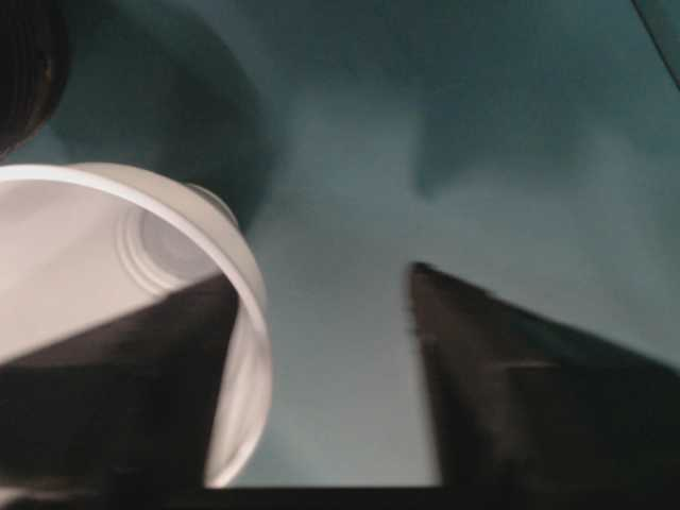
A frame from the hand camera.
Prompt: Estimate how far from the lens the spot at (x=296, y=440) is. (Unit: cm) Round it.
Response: 22 centimetres.

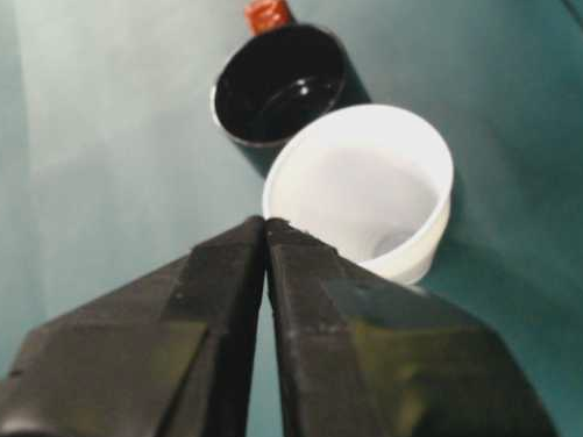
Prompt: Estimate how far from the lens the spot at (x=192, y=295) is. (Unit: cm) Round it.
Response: 8 centimetres.

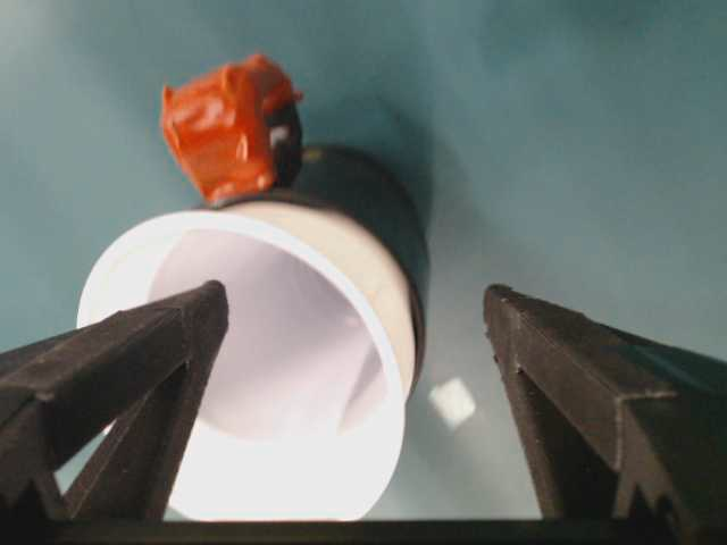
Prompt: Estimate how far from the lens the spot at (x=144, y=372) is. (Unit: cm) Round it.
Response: 9 centimetres.

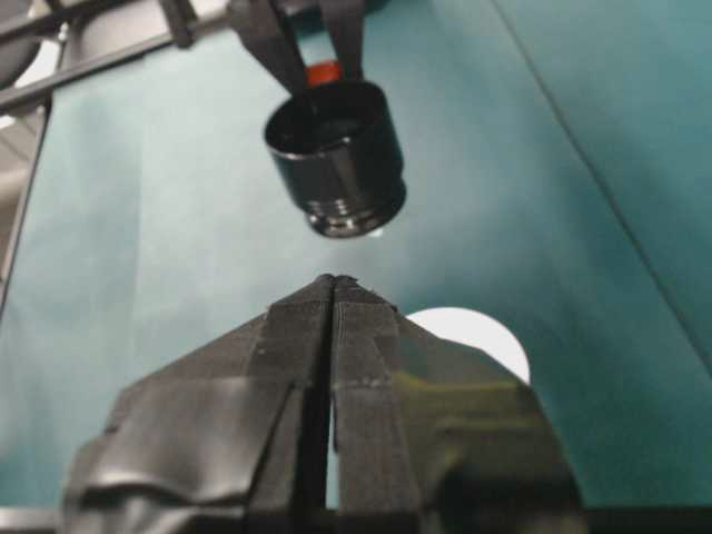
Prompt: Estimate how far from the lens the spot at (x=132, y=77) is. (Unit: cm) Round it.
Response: 71 centimetres.

